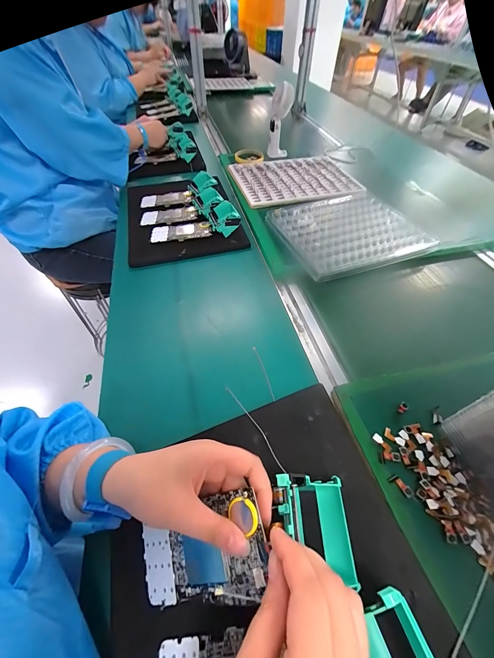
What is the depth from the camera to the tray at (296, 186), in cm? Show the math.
Edge pixels: (241, 193), (360, 183)
Actual span across the line of sight ~ 33.2 cm
Span in pixels = sqrt((360 - 241)**2 + (193 - 183)**2) = 119 px
Focal length ~ 270 px
Depth = focal length * actual span / span in pixels = 270 * 33.2 / 119 = 75.3 cm
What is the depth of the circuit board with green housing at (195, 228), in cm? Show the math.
Edge pixels: (152, 243), (237, 212)
Actual span across the line of sight ~ 19.8 cm
Span in pixels = sqrt((237 - 152)**2 + (243 - 212)**2) = 90 px
Depth = focal length * actual span / span in pixels = 270 * 19.8 / 90 = 59.4 cm
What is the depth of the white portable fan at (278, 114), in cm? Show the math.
Edge pixels: (285, 80), (274, 158)
Actual span across the line of sight ~ 24.0 cm
Span in pixels = sqrt((285 - 274)**2 + (158 - 80)**2) = 79 px
Depth = focal length * actual span / span in pixels = 270 * 24.0 / 79 = 82.0 cm
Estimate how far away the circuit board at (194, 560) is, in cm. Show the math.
Edge pixels: (143, 547), (267, 547)
Actual span across the line of sight ~ 9.6 cm
Span in pixels = 267 - 143 = 124 px
Depth = focal length * actual span / span in pixels = 270 * 9.6 / 124 = 20.9 cm
